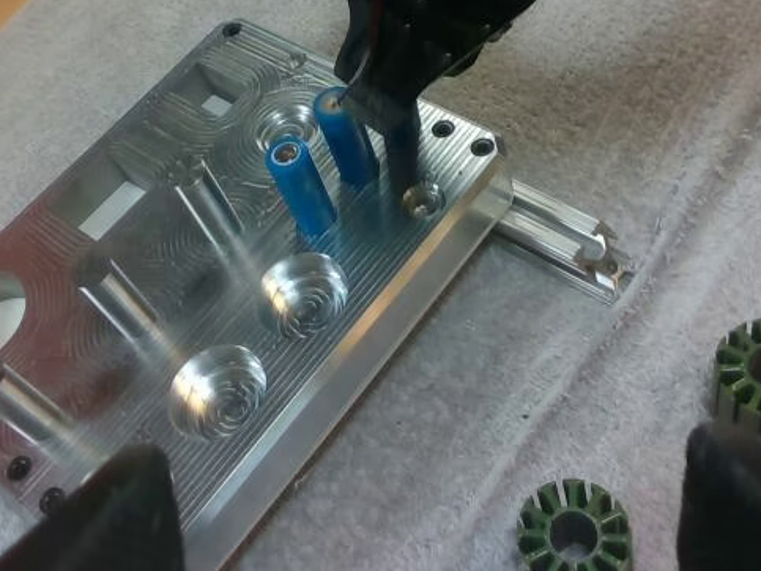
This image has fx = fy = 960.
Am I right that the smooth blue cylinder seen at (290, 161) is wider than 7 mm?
yes
